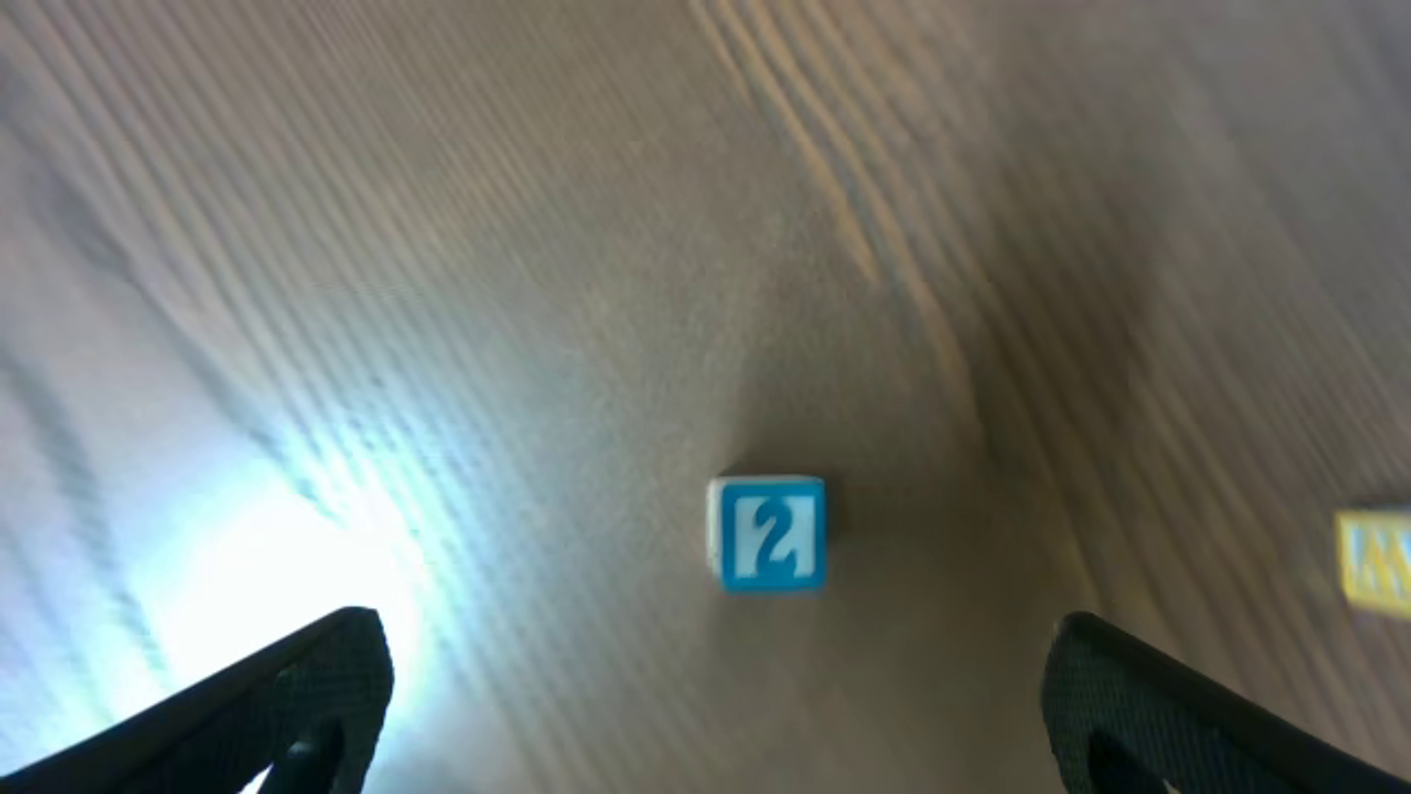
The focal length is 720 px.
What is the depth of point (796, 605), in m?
0.229
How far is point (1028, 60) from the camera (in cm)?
24.8
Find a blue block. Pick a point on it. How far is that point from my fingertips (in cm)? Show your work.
Where the fingertips would meet: pixel (704, 651), depth ≈ 9.5 cm
Blue block: pixel (766, 510), depth ≈ 20.0 cm
Ahead = object depth - fingertip depth = 20.0 - 9.5 = 10.5 cm
Right of the fingertips ≈ 1.6 cm
Down from the fingertips ≈ -0.2 cm
Total distance = √(ahead² + right² + down²) = √(10.5² + 1.6² + (-0.2)²) = 10.6 cm
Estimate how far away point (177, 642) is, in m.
0.211
